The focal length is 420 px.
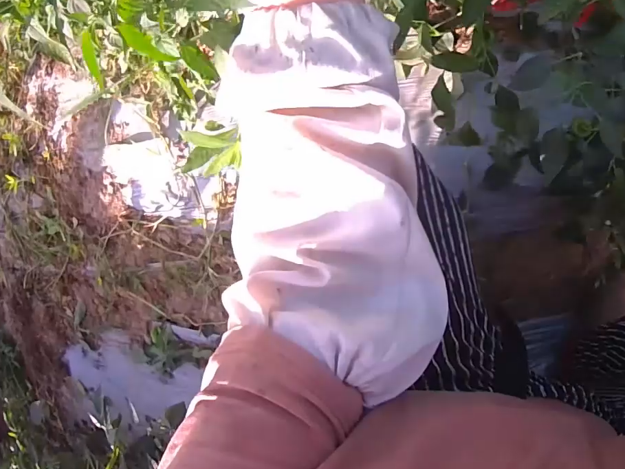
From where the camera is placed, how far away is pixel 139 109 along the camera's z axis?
624 mm

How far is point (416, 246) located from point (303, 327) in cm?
8.0

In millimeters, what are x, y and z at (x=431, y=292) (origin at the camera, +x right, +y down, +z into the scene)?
(70, 36, 245)

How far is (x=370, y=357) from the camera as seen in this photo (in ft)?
0.709

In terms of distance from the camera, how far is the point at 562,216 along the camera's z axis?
549 mm

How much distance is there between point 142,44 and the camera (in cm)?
33.4

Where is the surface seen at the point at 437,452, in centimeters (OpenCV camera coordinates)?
(5.9, 12.2, 20.4)

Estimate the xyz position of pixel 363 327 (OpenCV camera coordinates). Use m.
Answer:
(0.025, 0.049, 0.218)

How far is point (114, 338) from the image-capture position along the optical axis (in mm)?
822

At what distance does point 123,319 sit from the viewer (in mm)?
804

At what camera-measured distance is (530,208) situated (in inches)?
21.33

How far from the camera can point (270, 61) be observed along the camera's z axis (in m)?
0.214

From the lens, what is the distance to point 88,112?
0.662 meters
